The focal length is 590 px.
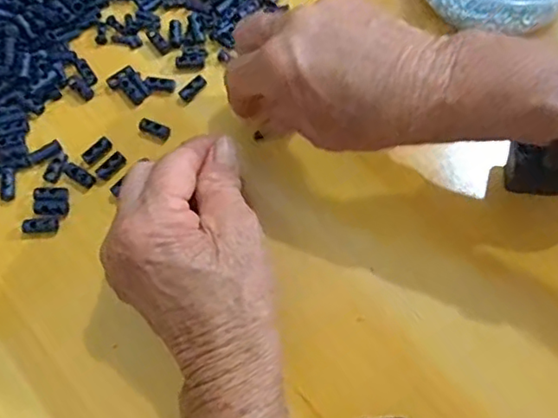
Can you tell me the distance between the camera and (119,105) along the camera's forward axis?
369 millimetres

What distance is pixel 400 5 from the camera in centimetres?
38.5

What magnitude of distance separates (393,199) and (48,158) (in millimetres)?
205

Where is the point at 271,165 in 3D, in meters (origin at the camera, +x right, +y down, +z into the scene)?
(-0.004, -0.026, 0.352)

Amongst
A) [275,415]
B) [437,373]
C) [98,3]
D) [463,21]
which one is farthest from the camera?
[98,3]

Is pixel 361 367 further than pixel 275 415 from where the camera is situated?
Yes

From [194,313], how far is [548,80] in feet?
0.589

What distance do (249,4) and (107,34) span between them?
96mm

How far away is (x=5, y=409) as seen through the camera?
308mm

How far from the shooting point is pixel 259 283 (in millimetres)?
270

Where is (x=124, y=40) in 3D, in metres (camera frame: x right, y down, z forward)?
(-0.101, -0.111, 0.386)

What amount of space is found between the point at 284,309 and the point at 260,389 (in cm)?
6.4

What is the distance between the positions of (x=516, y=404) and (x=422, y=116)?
0.151 metres

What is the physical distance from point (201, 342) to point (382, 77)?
141mm

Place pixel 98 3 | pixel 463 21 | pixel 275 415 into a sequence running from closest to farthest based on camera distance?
1. pixel 275 415
2. pixel 463 21
3. pixel 98 3

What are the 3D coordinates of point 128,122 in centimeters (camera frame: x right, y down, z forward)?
(-9.2, -5.4, 36.3)

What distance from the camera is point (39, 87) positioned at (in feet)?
1.212

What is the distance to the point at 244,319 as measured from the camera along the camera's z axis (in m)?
0.261

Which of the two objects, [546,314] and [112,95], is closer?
[546,314]

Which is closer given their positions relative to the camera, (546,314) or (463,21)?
(546,314)

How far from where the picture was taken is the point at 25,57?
37.4cm

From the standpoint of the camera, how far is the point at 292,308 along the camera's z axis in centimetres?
31.5

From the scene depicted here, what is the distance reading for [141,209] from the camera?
0.871 feet
